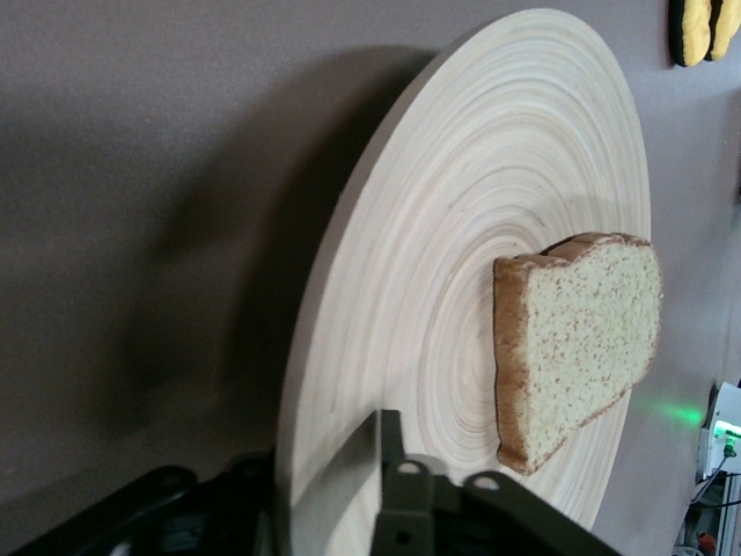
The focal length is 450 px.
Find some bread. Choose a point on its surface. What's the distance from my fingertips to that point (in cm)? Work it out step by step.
Where the fingertips would meet: pixel (346, 452), depth ≈ 16.4 cm
Bread: pixel (577, 306), depth ≈ 24.1 cm
Ahead = object depth - fingertip depth = 24.1 - 16.4 = 7.7 cm
Right of the fingertips ≈ 12.0 cm
Down from the fingertips ≈ -5.0 cm
Distance = √(ahead² + right² + down²) = √(7.7² + 12.0² + (-5.0)²) = 15.1 cm
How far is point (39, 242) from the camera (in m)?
0.105
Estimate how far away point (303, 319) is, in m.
0.107
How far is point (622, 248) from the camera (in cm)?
25.9
